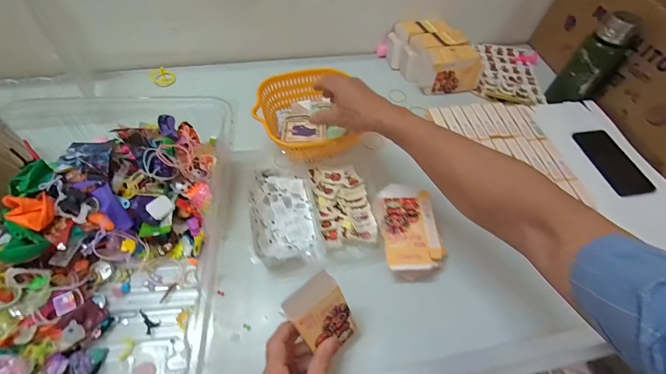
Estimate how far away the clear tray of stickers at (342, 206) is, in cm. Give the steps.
Edges: (319, 166), (336, 248)
True size ≈ 14.4 cm
Size in the image = sqrt((336 - 319)^2 + (248 - 166)^2) = 84 px
Focal length ≈ 310 px
Distance = focal length * true size / size in the image = 310 * 14.4 / 84 = 53.1 cm
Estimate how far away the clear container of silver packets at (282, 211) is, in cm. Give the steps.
Edges: (269, 168), (269, 266)
True size ≈ 16.1 cm
Size in the image = 266 - 168 = 98 px
Distance = focal length * true size / size in the image = 310 * 16.1 / 98 = 50.9 cm
